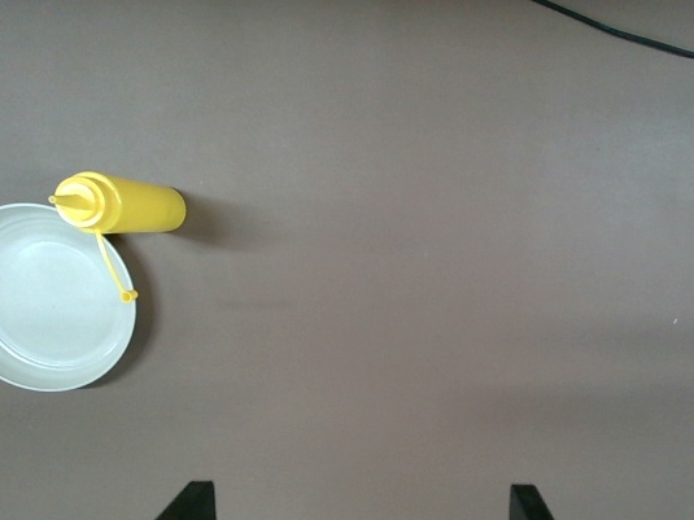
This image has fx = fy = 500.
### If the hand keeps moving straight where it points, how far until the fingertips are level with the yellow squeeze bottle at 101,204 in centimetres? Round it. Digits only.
23

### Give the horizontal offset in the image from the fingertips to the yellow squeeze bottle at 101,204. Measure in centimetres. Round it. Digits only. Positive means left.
21

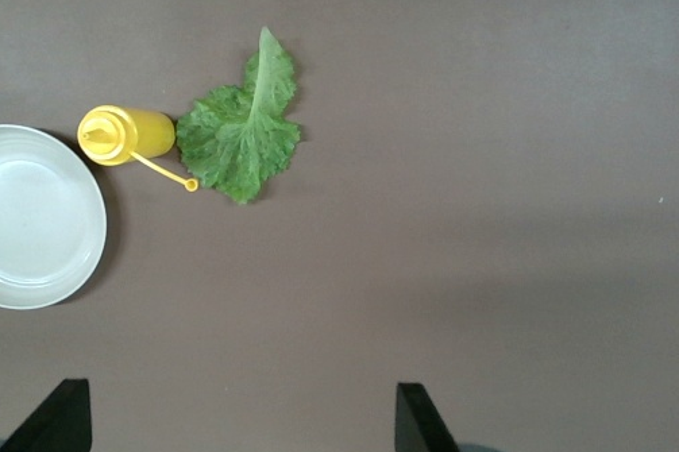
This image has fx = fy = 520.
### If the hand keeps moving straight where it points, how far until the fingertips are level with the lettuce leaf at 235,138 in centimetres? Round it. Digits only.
38

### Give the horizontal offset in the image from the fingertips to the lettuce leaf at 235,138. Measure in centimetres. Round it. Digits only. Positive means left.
3

